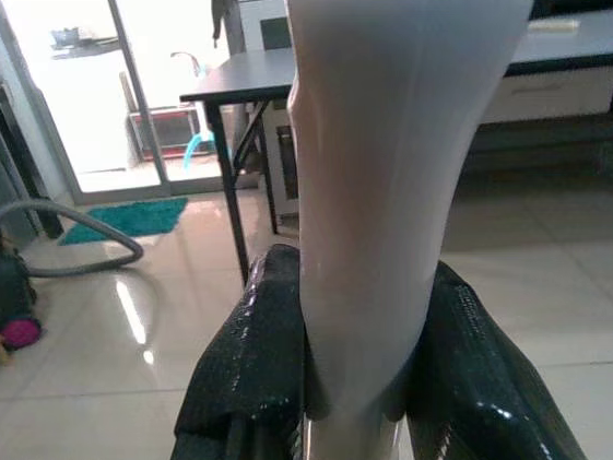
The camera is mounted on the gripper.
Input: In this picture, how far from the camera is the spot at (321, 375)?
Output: 6.8 cm.
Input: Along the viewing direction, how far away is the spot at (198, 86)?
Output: 93.0 cm.
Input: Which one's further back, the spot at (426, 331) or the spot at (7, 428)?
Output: The spot at (7, 428).
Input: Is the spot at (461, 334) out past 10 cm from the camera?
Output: No.
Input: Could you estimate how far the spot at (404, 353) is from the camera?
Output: 6.5 cm.
